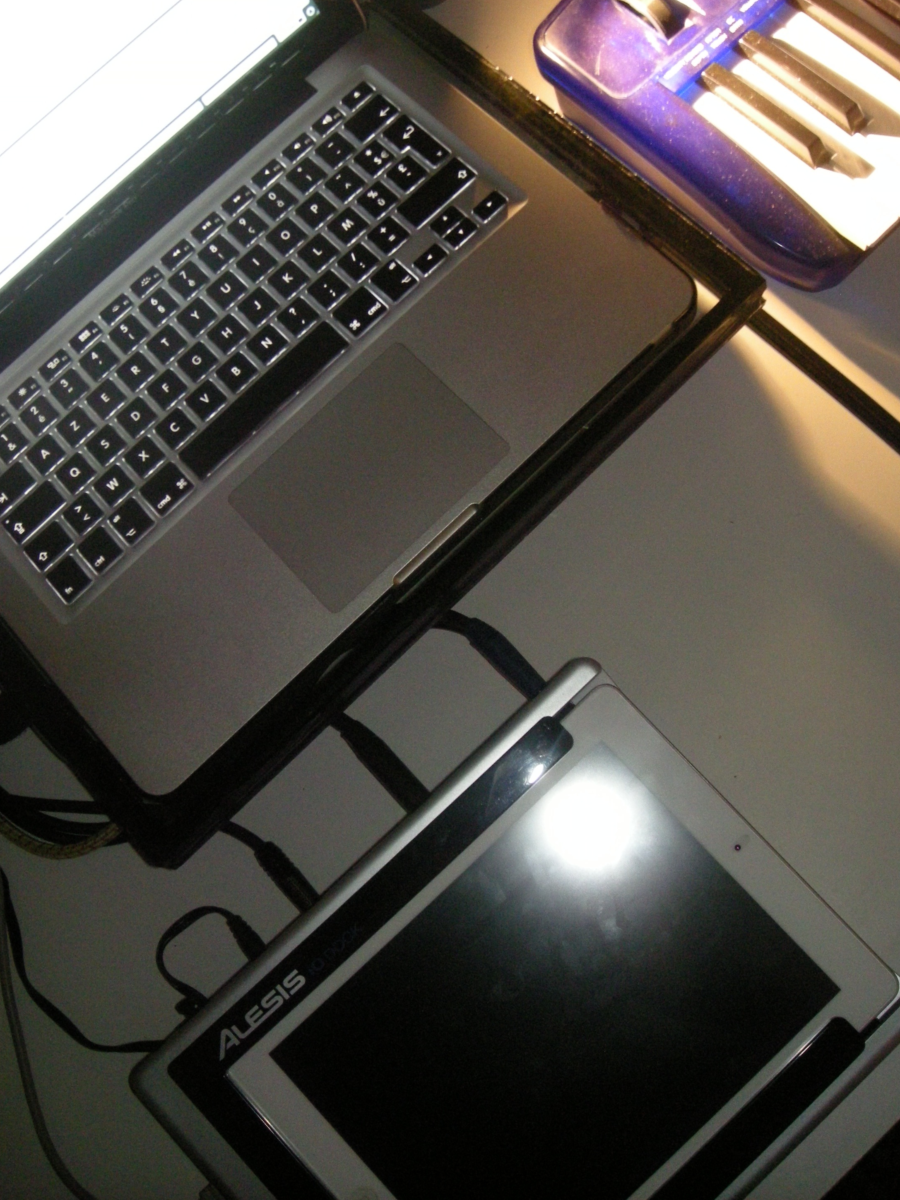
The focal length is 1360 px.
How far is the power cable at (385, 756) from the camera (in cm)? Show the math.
Edges: (337, 713), (421, 804)
Real span ≈ 5.7 cm
Span in pixels = sqrt((421 - 337)^2 + (804 - 713)^2) = 124 px
Depth = focal length * real span / span in pixels = 1360 * 5.7 / 124 = 62.5 cm
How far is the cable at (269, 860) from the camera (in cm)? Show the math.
Edges: (231, 821), (312, 905)
Real span ≈ 5.3 cm
Span in pixels = sqrt((312 - 231)^2 + (905 - 821)^2) = 117 px
Depth = focal length * real span / span in pixels = 1360 * 5.3 / 117 = 61.6 cm
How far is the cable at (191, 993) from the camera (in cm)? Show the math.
Edges: (175, 1007), (256, 932)
Real span ≈ 5.1 cm
Span in pixels = sqrt((256 - 175)^2 + (1007 - 932)^2) = 110 px
Depth = focal length * real span / span in pixels = 1360 * 5.1 / 110 = 63.1 cm
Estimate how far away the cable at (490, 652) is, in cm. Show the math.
Edges: (446, 612), (542, 688)
Real span ≈ 5.7 cm
Span in pixels = sqrt((542 - 446)^2 + (688 - 612)^2) = 122 px
Depth = focal length * real span / span in pixels = 1360 * 5.7 / 122 = 63.5 cm
